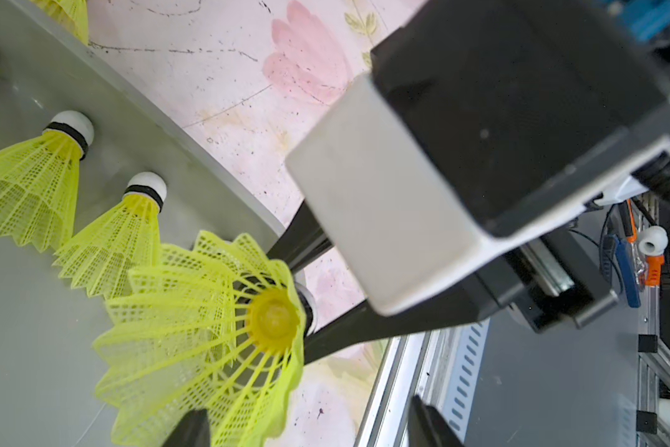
| depth to the yellow-green shuttlecock at (14, 175) | 0.212 m. |
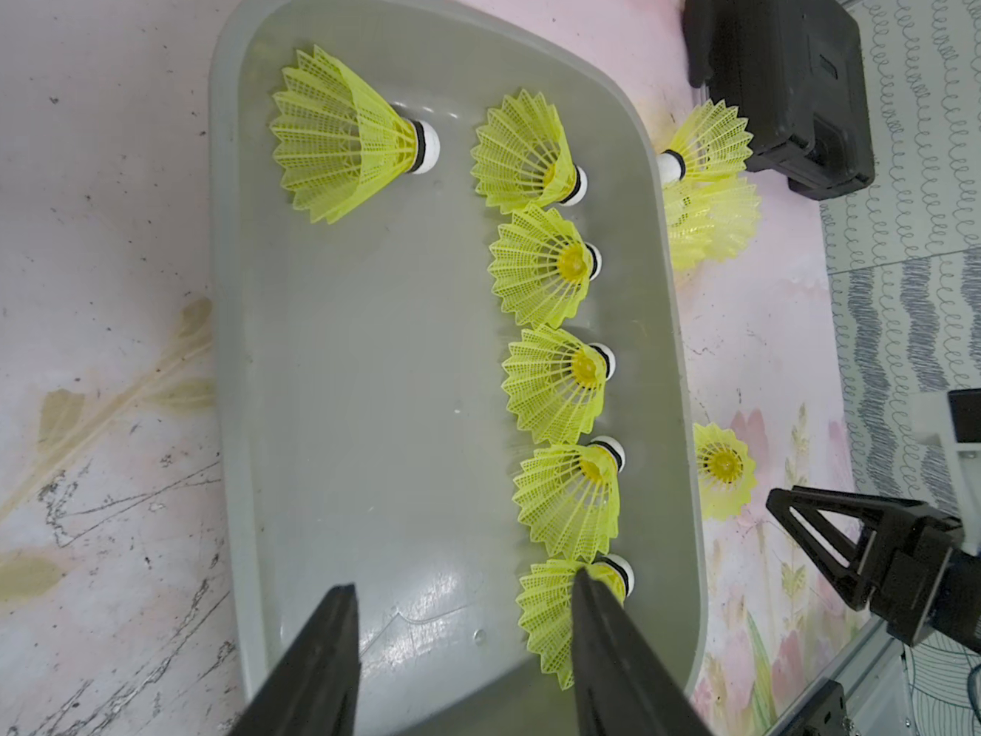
| depth to the shuttlecock at (352, 144) | 0.208 m. |
